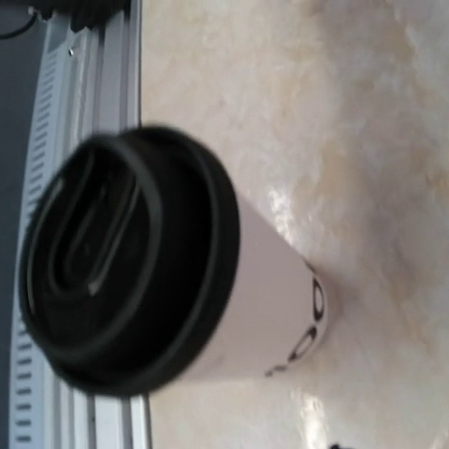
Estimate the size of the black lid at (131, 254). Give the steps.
True size ≈ 8.2 cm
Opposite edges: (78, 387), (181, 134)
Apparent size = √((181 − 78)² + (387 − 134)²) = 273 px
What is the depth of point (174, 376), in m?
0.126
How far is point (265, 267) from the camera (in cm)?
15.0
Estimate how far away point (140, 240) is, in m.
0.128
